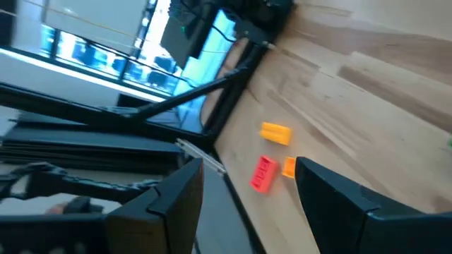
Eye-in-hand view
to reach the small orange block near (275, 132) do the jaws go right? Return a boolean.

true

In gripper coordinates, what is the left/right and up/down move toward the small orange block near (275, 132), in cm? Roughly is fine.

7 cm to the right, 11 cm down

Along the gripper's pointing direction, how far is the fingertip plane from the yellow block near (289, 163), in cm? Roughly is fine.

24 cm

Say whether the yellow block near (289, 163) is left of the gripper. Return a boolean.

false

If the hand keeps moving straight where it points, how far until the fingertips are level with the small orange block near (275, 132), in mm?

306 mm

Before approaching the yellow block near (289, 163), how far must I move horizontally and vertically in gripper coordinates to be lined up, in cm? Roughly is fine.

9 cm to the right, 14 cm down

